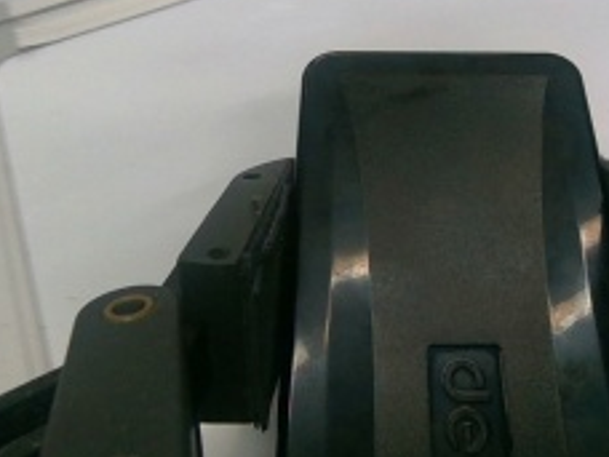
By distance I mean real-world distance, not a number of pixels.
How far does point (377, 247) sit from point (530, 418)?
2.9cm

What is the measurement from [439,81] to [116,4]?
9.5cm

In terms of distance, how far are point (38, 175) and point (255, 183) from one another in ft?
0.204

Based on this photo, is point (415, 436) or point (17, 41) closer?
point (415, 436)

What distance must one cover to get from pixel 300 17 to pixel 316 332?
0.307 ft

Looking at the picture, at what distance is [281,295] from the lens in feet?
0.273

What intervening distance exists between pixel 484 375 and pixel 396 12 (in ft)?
0.334

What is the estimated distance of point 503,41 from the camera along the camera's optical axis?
13.5 cm

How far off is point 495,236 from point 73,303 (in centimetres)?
8.0

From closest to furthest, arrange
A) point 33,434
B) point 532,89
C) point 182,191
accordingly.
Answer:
point 33,434 < point 532,89 < point 182,191

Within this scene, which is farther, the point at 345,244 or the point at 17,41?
the point at 17,41

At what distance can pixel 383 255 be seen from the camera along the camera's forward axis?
0.080m

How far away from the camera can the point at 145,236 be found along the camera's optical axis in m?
0.121

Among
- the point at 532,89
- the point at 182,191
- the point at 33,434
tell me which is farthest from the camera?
the point at 182,191

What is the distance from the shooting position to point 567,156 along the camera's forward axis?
0.280 feet

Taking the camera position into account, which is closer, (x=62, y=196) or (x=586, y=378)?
(x=586, y=378)

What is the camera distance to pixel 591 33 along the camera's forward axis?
0.439 ft

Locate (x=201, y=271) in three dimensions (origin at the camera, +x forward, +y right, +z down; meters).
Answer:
(0.069, -0.011, 0.005)

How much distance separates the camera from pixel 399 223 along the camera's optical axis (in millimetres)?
82

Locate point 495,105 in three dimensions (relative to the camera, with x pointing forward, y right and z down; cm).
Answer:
(8.9, 3.1, -2.0)

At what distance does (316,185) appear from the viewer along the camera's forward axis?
0.087m

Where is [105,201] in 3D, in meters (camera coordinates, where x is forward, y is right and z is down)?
(0.125, -0.040, -0.006)

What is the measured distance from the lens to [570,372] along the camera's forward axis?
7.0 cm
